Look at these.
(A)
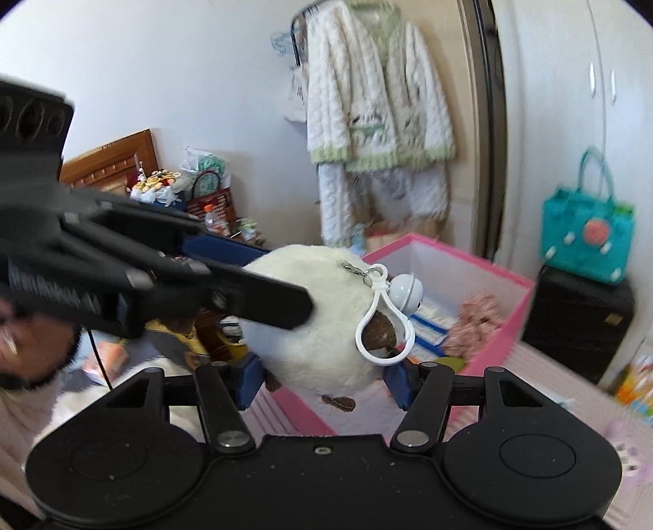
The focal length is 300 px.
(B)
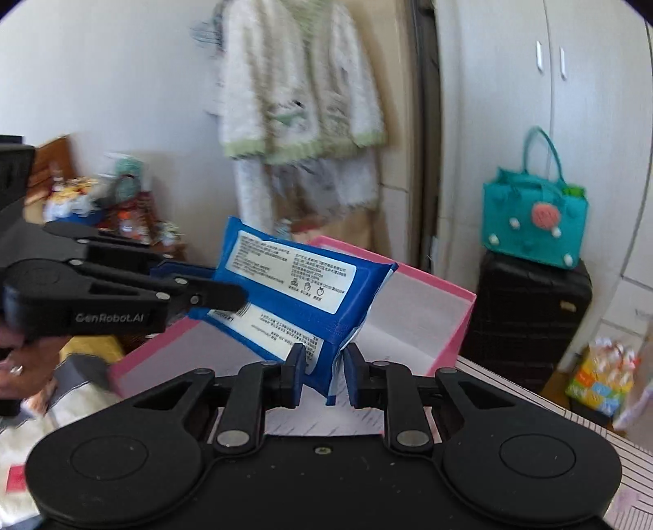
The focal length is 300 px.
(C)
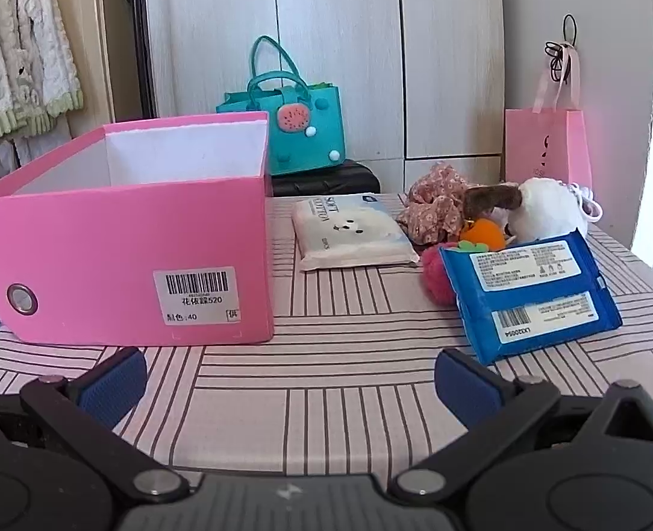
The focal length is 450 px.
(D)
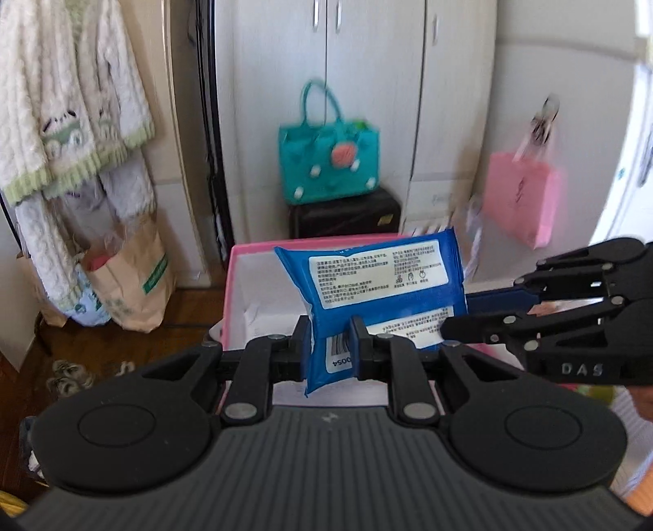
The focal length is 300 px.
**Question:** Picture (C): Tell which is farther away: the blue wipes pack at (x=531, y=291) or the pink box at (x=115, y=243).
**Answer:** the blue wipes pack

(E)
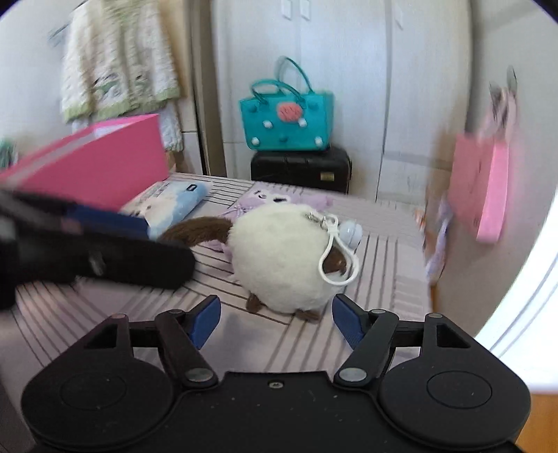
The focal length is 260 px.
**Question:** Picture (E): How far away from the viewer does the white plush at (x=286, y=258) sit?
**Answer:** around 155mm

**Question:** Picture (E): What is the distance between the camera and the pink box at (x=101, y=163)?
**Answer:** around 265mm

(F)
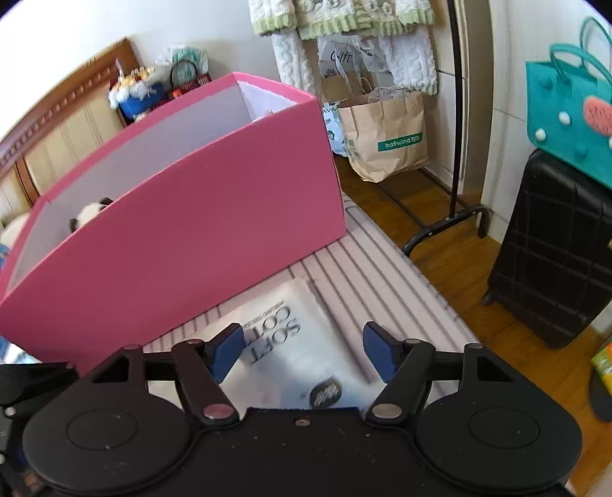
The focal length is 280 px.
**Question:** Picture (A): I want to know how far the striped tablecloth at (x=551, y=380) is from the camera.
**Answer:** around 303mm

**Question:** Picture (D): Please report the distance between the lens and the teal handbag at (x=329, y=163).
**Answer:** around 846mm

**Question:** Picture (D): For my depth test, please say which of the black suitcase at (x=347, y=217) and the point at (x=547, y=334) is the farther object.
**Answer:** the black suitcase at (x=347, y=217)

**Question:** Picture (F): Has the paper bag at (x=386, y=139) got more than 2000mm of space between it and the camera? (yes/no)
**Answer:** no

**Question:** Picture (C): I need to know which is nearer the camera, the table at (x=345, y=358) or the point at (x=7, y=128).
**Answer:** the table at (x=345, y=358)

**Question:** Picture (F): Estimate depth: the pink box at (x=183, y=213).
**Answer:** around 146mm

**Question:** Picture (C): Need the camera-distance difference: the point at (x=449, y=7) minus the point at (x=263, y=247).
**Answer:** around 873mm

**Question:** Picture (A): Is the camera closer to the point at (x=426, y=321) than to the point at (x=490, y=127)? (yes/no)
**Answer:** yes

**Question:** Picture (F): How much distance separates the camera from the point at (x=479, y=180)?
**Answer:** around 1032mm

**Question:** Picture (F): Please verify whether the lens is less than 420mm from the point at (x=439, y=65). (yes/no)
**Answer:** no

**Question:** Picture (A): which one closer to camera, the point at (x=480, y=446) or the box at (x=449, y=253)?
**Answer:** the point at (x=480, y=446)

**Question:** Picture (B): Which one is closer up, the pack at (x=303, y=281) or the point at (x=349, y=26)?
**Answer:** the pack at (x=303, y=281)

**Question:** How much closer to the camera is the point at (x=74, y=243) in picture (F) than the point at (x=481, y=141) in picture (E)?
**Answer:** 430mm

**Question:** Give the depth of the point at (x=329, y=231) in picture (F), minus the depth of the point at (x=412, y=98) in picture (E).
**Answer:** -580mm

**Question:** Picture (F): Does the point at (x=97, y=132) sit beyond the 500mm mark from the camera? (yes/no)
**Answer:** yes

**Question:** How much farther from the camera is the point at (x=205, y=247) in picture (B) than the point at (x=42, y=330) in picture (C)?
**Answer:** 1218mm

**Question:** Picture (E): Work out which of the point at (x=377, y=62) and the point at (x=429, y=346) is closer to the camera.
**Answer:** the point at (x=429, y=346)

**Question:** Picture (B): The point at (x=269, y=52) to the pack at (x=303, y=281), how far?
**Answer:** around 859mm

